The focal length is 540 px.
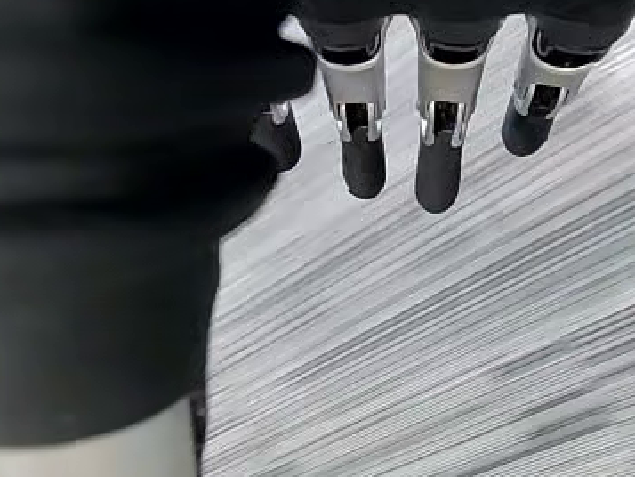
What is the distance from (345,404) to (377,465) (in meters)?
0.082

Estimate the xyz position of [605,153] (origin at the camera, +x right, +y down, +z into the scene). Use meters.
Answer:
(0.289, -0.085, 0.503)

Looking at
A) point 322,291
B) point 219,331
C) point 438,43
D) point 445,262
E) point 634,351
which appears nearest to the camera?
point 438,43

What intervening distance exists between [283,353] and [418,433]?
0.216 metres

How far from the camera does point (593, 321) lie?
1.679 ft

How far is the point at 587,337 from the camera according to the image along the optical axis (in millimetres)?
515

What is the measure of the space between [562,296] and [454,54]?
47.2 cm

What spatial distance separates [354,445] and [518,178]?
389 mm

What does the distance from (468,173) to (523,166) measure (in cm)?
6.3

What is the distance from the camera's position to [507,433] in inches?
22.31

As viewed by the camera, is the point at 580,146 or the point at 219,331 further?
the point at 219,331

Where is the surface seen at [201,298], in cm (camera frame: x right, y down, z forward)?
(-1.3, 0.7, 6.4)

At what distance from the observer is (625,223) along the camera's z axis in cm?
49.3

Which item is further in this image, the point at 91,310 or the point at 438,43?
the point at 438,43

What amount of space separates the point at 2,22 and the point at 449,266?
1.934 ft

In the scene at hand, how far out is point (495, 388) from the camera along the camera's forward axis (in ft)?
1.884

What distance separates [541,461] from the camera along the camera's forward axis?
545 mm

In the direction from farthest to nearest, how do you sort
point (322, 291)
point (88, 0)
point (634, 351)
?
point (322, 291)
point (634, 351)
point (88, 0)

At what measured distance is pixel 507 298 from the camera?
0.564 metres

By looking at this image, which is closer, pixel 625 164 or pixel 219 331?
pixel 625 164

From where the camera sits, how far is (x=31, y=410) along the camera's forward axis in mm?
59

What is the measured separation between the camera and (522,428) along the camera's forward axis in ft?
1.826

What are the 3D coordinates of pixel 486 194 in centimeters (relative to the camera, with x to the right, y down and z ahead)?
(18.7, -4.8, 57.7)
